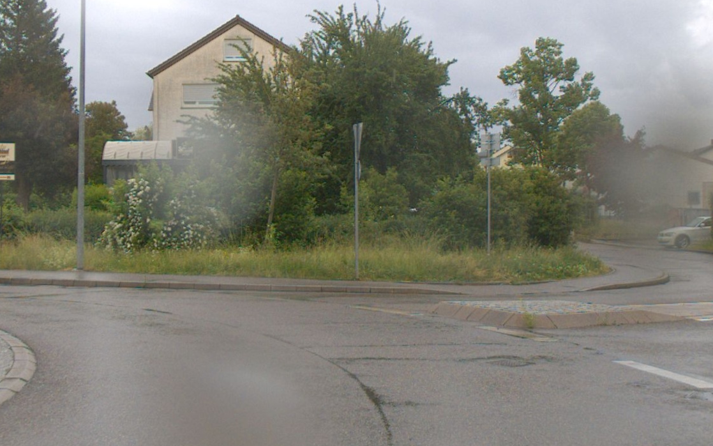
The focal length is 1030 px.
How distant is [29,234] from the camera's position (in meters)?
23.8

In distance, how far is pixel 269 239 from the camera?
25.5 m

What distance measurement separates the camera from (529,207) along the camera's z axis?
3019 centimetres

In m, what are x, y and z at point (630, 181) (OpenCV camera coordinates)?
(16.41, -2.43, 63.34)

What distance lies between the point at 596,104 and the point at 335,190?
39.0m

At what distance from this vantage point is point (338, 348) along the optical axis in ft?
34.8

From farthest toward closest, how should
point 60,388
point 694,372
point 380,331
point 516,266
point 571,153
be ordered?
point 571,153, point 516,266, point 380,331, point 694,372, point 60,388

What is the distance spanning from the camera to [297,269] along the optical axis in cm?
2218

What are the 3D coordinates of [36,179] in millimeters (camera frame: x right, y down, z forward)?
(-17655, -2285, 55813)

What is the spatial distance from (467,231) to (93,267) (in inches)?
443

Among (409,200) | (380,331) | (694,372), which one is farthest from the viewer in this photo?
(409,200)

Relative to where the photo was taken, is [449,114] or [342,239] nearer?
[342,239]

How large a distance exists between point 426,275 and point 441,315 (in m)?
8.65

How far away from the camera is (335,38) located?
34.0m

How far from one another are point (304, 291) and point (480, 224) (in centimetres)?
1139

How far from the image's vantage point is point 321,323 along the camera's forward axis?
1273 cm

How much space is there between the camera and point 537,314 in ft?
46.0

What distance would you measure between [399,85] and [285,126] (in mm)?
8212

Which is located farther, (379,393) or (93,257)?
(93,257)

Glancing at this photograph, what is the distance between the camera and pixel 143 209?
2553 cm

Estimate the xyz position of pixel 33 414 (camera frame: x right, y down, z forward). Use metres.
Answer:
(-2.18, 1.23, 6.85)

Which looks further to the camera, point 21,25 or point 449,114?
point 21,25

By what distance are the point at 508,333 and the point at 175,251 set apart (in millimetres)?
12092
